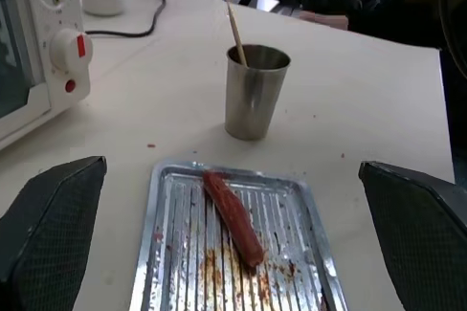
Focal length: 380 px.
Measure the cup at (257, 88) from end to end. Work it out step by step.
Physical span ≈ 9.7 cm
Endpoints: (256, 139), (259, 45)
Span in pixels = √((259 - 256)² + (139 - 45)²) = 94 px
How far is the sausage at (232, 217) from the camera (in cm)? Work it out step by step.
Physical span ≈ 1.8 cm
Endpoints: (225, 222), (246, 210)
Span in pixels = √((246 - 225)² + (222 - 210)²) = 24 px
Distance = focal length × physical span / span in pixels = 380 × 1.8 / 24 = 28.5 cm
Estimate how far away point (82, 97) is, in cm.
37.2
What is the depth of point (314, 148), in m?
0.391
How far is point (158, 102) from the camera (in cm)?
43.5
